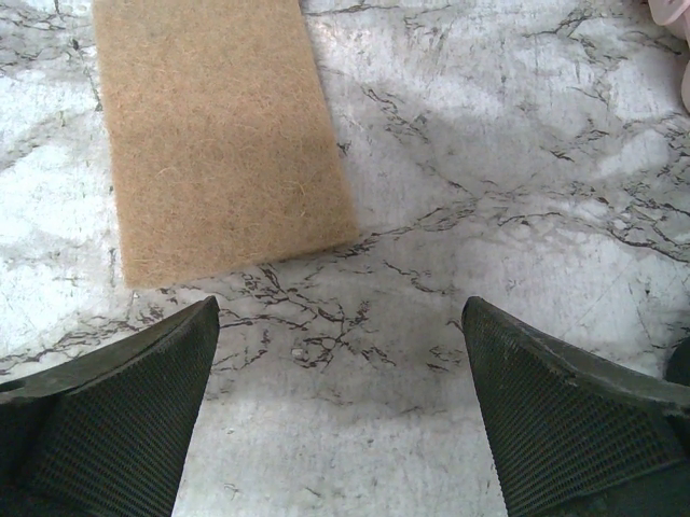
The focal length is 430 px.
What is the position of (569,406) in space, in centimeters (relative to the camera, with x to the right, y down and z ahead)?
(4.2, 2.8, 8.0)

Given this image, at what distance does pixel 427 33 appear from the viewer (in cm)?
21.7

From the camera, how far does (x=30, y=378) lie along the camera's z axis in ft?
0.267

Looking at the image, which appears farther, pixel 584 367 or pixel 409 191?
pixel 409 191

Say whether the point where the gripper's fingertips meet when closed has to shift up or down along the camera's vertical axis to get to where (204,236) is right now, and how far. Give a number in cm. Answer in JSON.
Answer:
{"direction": "up", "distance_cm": 2.8}

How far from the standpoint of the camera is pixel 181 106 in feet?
0.635

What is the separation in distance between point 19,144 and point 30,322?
3.32 inches

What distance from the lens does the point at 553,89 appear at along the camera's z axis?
0.691 ft

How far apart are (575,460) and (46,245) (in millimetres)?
208

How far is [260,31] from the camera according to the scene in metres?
0.203

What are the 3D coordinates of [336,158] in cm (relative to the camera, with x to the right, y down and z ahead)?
(-0.5, -4.6, 18.9)

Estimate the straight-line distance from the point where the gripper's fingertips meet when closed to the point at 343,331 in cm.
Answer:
3.2

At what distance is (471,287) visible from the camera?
0.607 feet

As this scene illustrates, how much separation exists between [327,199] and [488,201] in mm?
75

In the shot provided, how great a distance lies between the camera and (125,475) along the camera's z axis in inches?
3.40

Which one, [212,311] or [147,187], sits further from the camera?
[147,187]

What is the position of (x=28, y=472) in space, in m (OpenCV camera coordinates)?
(-0.047, 0.031, 0.061)

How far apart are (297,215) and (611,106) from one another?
0.166 m

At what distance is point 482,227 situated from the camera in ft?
0.629

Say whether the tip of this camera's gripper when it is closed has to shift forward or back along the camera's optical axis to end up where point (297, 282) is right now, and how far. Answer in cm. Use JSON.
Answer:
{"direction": "forward", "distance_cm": 3.4}

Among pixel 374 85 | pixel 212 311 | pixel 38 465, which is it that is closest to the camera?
pixel 38 465

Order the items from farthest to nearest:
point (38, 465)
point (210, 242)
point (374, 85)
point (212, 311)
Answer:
point (374, 85)
point (210, 242)
point (212, 311)
point (38, 465)

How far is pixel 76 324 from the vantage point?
0.175m

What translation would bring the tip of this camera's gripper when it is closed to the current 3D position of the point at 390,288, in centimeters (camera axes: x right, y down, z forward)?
(2.4, -0.6, 3.5)

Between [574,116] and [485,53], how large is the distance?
55 mm

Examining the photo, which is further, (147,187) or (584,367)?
(147,187)
